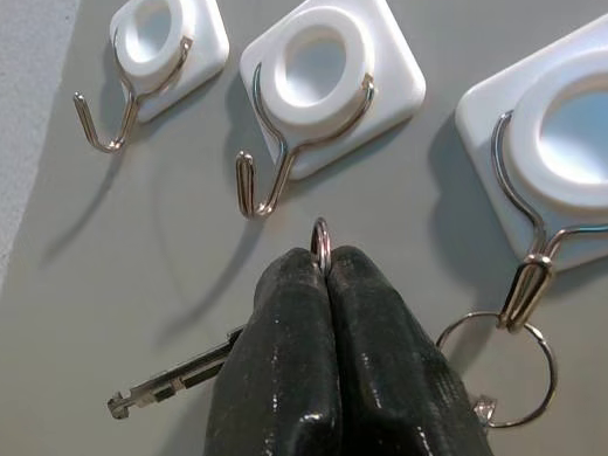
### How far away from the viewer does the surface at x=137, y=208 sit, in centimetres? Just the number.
15.5

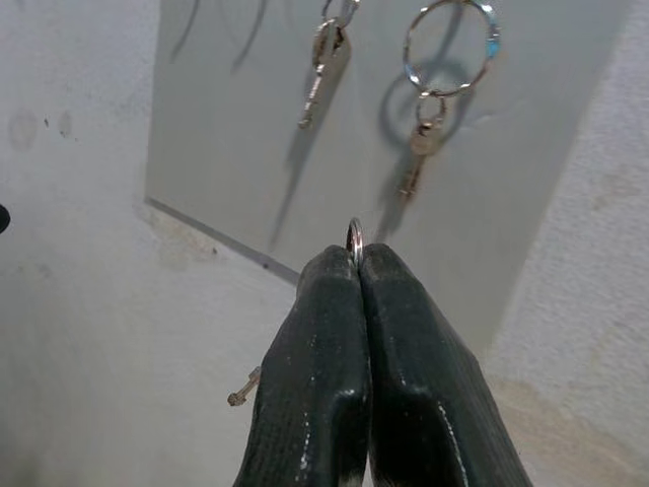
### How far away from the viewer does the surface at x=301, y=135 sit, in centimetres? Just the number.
24.7

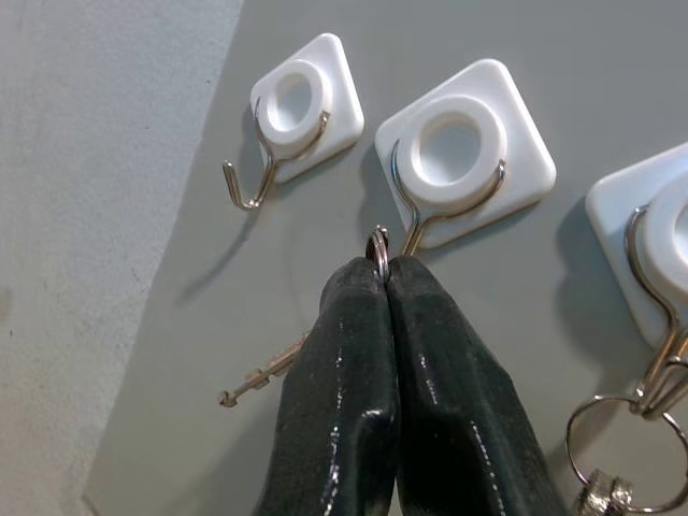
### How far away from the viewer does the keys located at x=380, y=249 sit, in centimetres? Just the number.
11.8

